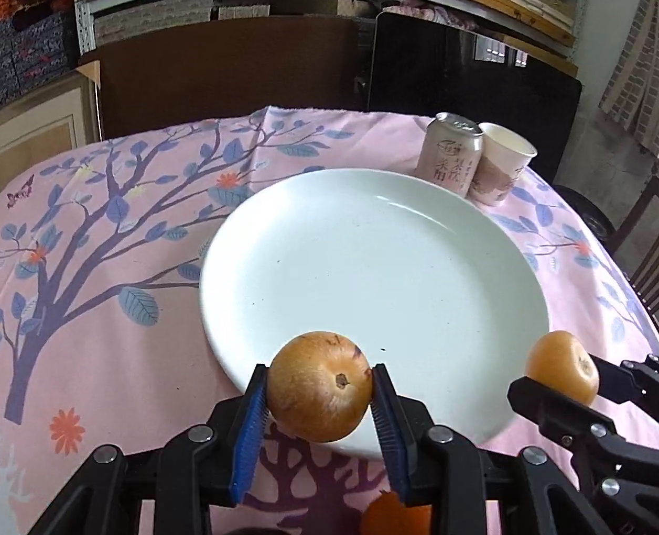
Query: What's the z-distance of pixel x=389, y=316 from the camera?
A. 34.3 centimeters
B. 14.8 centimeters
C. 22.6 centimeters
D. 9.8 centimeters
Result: C
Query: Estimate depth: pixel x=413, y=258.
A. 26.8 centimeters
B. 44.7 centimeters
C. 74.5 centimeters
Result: A
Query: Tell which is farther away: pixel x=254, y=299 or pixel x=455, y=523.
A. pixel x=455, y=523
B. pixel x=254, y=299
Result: B
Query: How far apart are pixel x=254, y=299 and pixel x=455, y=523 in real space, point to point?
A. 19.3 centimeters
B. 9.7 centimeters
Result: A
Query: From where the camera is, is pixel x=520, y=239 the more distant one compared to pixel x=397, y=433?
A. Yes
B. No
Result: A
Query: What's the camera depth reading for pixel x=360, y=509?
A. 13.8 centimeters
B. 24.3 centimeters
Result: A
